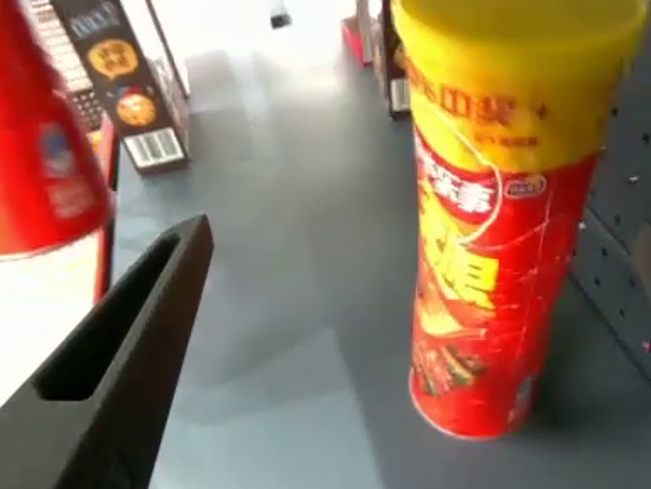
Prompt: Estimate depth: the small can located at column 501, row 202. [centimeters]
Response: 16.8 cm

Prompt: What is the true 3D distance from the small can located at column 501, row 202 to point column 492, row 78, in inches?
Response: 1.7 in

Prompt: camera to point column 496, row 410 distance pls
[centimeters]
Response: 24.7 cm

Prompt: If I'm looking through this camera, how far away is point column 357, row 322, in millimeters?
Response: 319 mm

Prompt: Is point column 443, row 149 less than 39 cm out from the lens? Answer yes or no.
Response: yes

